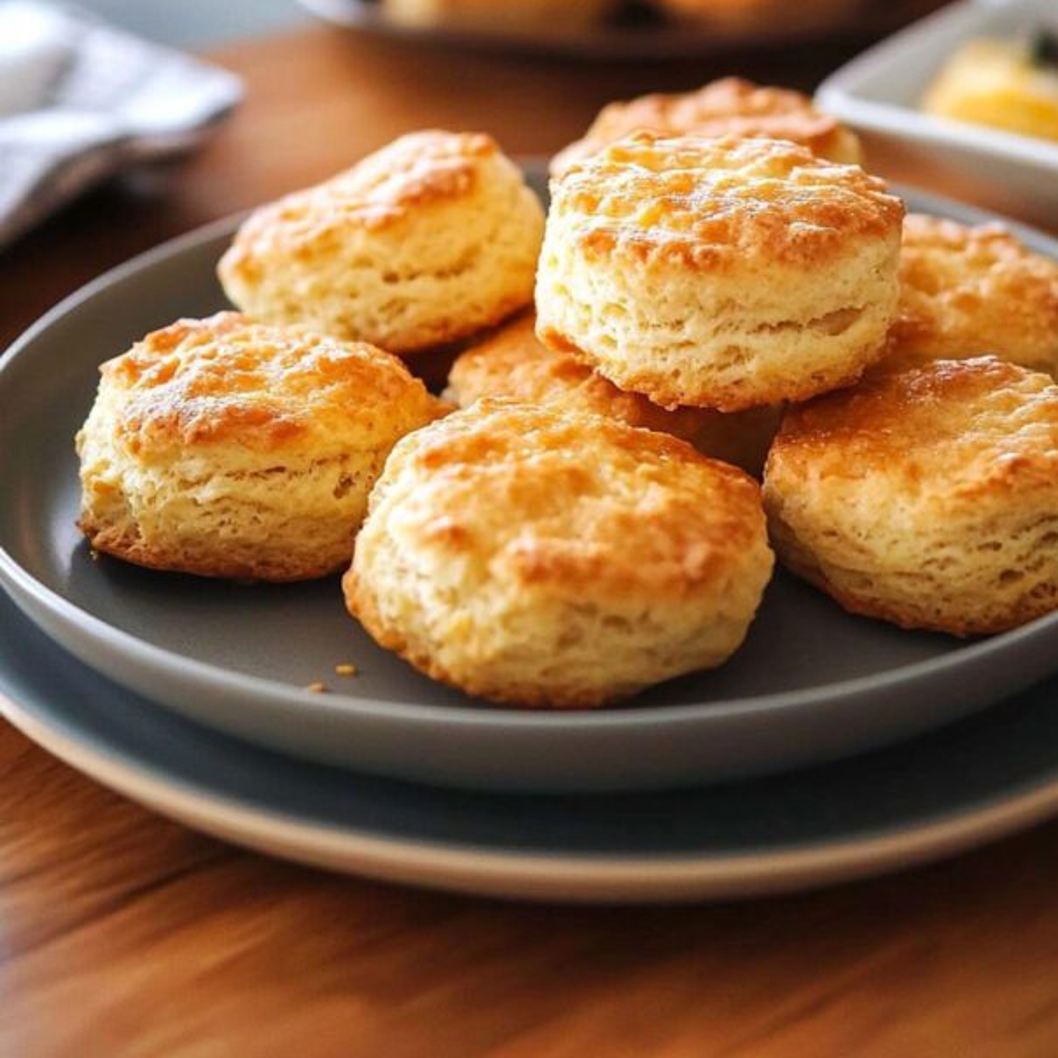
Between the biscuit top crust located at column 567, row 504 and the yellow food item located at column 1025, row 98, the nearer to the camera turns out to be the biscuit top crust.
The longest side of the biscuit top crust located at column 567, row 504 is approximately 6.0 cm.
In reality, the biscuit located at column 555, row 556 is 6.3 cm wide.
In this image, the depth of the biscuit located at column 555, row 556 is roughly 50.0 cm.
